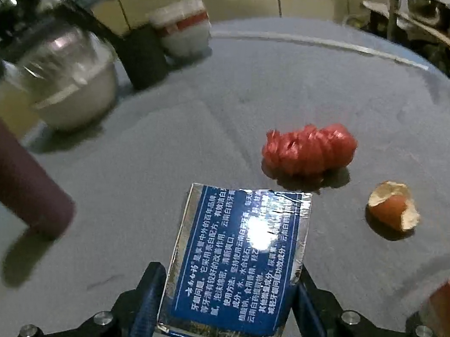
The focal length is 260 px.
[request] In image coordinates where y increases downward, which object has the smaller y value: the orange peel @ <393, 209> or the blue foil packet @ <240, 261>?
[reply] the orange peel
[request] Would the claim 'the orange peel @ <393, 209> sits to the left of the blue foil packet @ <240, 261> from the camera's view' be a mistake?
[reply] yes
